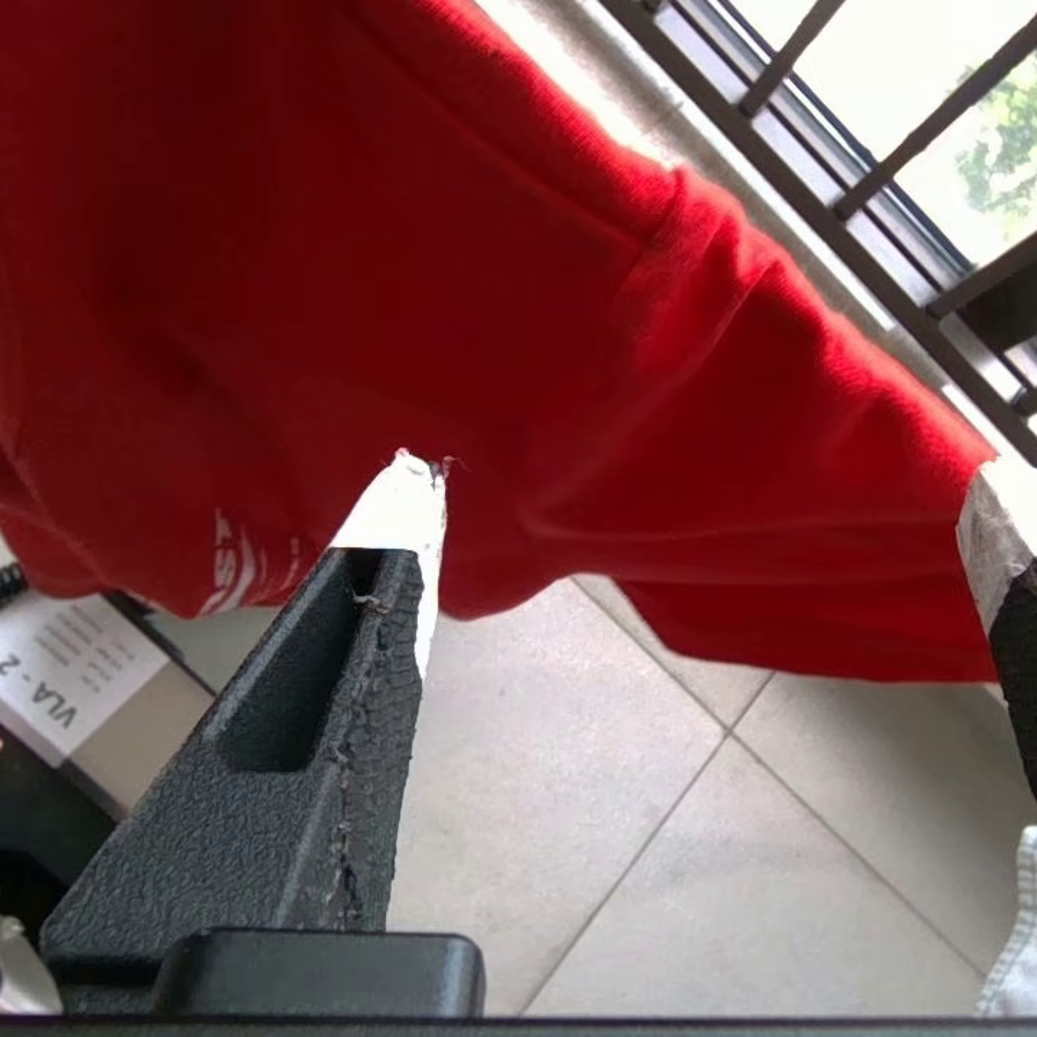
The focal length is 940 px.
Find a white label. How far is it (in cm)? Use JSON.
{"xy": [55, 657], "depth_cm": 63.4}
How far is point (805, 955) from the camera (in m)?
1.042
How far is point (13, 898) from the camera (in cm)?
60.2
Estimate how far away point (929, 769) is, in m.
1.160
